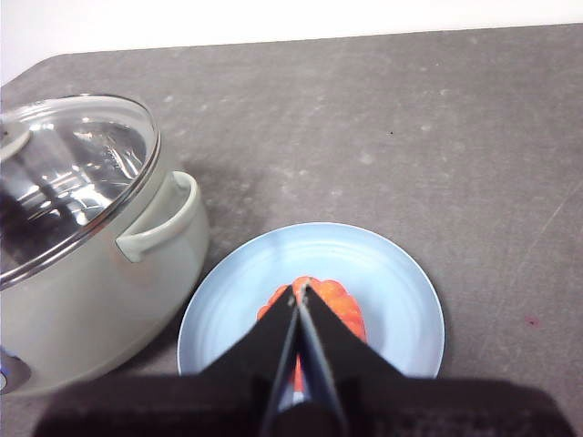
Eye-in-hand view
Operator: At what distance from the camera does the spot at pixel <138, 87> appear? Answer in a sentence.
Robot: Looking through the camera, the spot at pixel <138, 87> is about 71.9 cm away.
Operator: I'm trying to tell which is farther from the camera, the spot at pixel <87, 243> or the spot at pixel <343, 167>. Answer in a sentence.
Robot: Between the spot at pixel <87, 243> and the spot at pixel <343, 167>, the object deeper in the scene is the spot at pixel <343, 167>.
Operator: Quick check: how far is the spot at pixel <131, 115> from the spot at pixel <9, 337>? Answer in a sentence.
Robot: In the real scene, the spot at pixel <131, 115> and the spot at pixel <9, 337> are separated by 19.8 cm, point to point.
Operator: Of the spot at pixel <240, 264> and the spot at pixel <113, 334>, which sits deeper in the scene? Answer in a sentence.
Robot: Between the spot at pixel <240, 264> and the spot at pixel <113, 334>, the greater distance from the camera belongs to the spot at pixel <240, 264>.
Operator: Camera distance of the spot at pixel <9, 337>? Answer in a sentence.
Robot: The camera sees the spot at pixel <9, 337> at a depth of 24.8 cm.
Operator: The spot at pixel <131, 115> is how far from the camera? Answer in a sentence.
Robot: The spot at pixel <131, 115> sits 35.9 cm from the camera.
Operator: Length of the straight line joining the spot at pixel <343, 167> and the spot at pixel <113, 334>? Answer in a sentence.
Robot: The spot at pixel <343, 167> and the spot at pixel <113, 334> are 29.3 cm apart.
